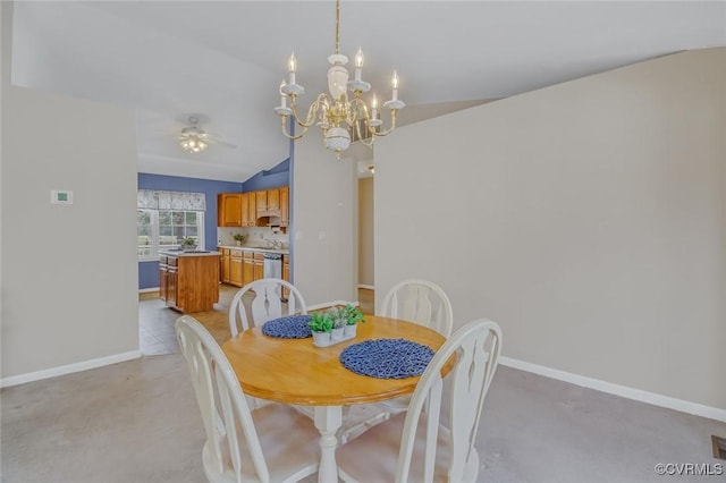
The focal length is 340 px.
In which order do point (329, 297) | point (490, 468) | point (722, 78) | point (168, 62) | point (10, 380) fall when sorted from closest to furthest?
point (490, 468), point (722, 78), point (10, 380), point (168, 62), point (329, 297)

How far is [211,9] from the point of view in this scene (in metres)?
2.53

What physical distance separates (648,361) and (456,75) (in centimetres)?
287

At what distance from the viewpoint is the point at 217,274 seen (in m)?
5.23

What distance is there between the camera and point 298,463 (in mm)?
1245

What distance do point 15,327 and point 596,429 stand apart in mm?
4354

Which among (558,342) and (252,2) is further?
(558,342)

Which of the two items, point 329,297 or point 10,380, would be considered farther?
point 329,297

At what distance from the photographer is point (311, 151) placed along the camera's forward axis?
5.09 m

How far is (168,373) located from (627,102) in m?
4.31

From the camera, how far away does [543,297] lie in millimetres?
3008

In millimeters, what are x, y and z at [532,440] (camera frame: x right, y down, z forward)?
(1025, 1203, 2062)

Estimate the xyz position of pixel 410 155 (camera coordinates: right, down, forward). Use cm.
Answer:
(54, -98, 390)

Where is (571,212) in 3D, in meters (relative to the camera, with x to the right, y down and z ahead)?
(1.74, -0.24, 2.85)

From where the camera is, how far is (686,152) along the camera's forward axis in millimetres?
2383

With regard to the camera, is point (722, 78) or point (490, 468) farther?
point (722, 78)

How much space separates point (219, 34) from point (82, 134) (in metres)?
1.49

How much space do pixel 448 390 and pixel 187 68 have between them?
4081 millimetres

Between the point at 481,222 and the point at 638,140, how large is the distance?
1.33 m

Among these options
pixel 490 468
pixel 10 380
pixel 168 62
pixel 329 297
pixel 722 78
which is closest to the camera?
pixel 490 468

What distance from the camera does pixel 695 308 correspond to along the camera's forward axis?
7.77ft

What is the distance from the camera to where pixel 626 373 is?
2.61 metres

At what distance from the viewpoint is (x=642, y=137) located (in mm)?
2529
